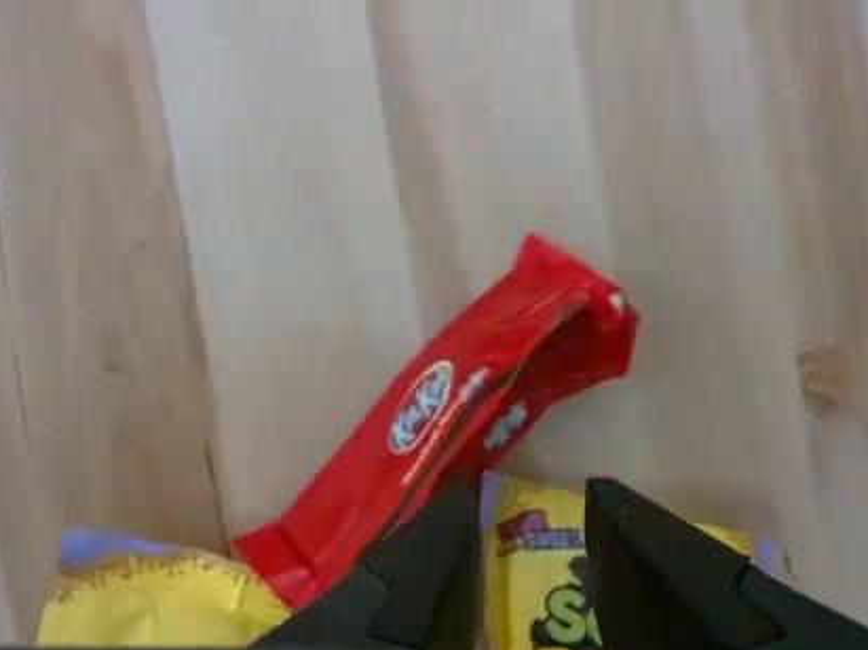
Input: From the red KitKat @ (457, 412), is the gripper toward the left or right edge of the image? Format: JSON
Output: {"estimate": "right"}
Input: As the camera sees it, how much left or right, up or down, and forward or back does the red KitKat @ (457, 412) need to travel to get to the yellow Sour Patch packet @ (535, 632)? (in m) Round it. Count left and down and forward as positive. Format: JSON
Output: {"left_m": -0.02, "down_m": 0.04, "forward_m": 0.01}
